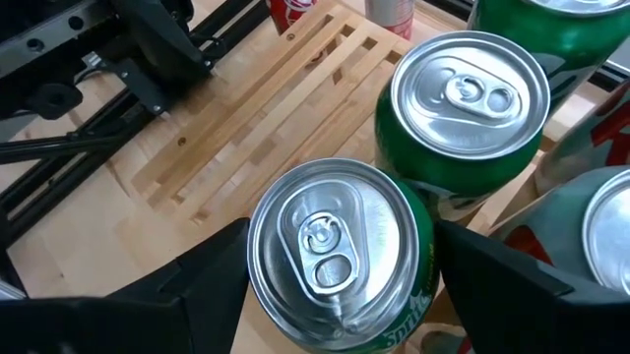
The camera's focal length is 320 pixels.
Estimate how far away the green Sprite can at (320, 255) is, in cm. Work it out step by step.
Physical size ≈ 5.4 cm
Edge pixels: (247, 255), (433, 255)
Apparent size = 433 − 247 = 186 px
Depth = focal length × physical size / apparent size = 320 × 5.4 / 186 = 9.3 cm
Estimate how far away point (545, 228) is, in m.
0.102
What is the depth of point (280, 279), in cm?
8.9
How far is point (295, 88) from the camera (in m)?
0.280
